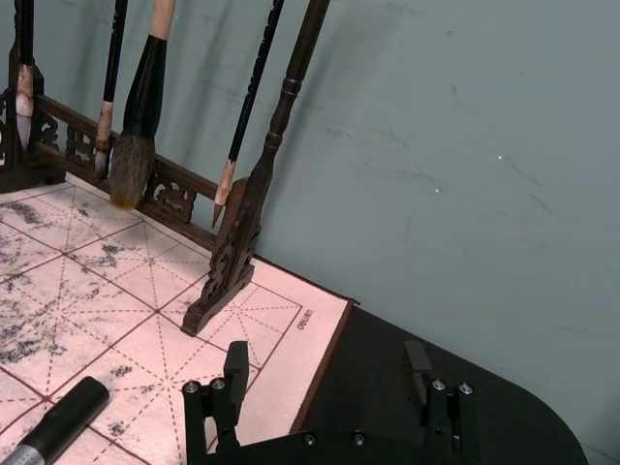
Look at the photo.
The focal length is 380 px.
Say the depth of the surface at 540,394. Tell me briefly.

Maybe 16.5 inches.

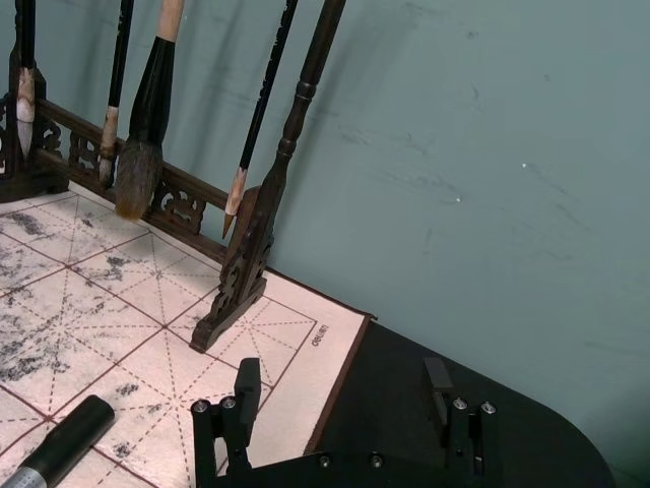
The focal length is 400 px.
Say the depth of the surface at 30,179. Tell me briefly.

Maybe 15.3 inches.

